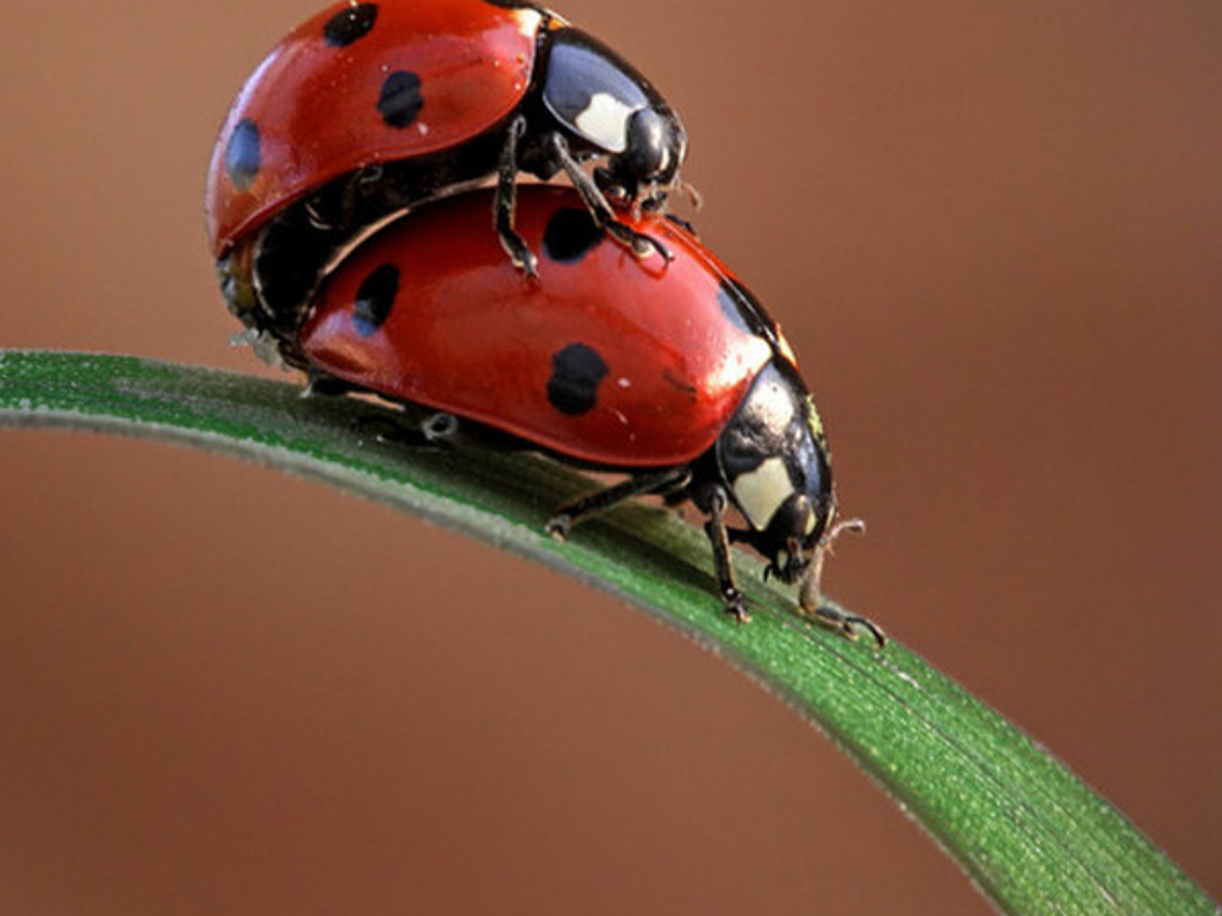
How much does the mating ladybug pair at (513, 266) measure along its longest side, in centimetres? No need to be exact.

1 cm

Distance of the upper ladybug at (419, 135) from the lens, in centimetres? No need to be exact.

3 cm

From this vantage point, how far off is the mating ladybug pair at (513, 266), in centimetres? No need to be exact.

3 cm

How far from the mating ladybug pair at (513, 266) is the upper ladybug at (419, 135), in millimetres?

2 mm

